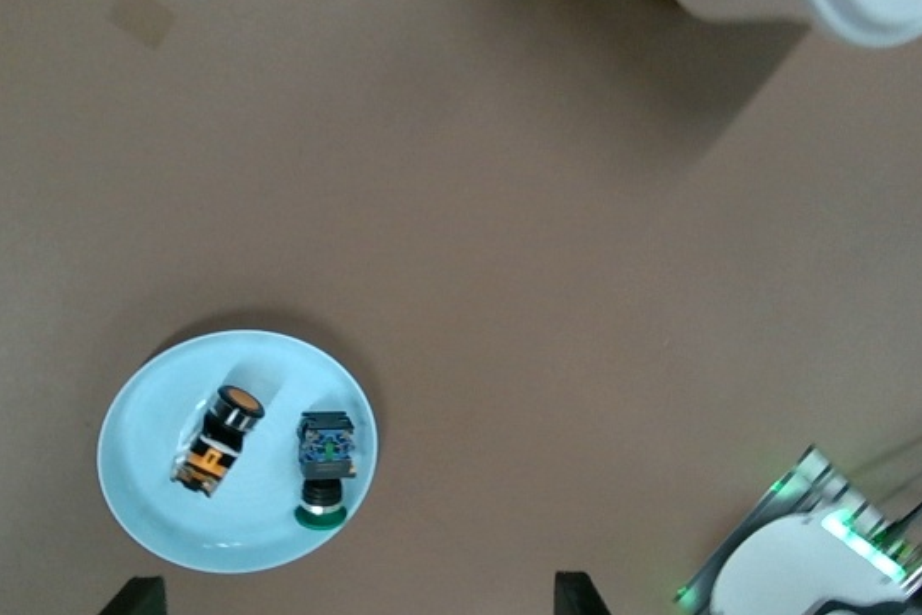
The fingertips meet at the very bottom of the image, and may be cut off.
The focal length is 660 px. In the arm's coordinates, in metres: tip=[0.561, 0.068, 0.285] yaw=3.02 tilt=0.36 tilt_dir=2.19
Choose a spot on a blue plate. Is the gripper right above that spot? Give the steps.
Blue plate: at (240, 529)
Spot straight below the gripper: (280, 284)
Gap right in the picture: about -0.046 m
Gap up in the picture: about -0.180 m
Picture right, in the arm's axes = (cos(yaw), sin(yaw)) = (cos(3.02), sin(3.02)) = (-0.993, 0.121)
Picture up, in the arm's axes = (-sin(yaw), cos(yaw)) = (-0.121, -0.993)
Move = gap right * picture right + gap up * picture up = -0.046 * (-0.993, 0.121) + (-0.180) * (-0.121, -0.993) = (0.067, 0.173) m
Goal = tip + move = (0.561, 0.068) + (0.067, 0.173) = (0.628, 0.241) m
Length of the move = sqrt(0.067^2 + 0.173^2) = 0.186 m
Lined up (within 0.02 m)? 0.186 >= 0.02, so no
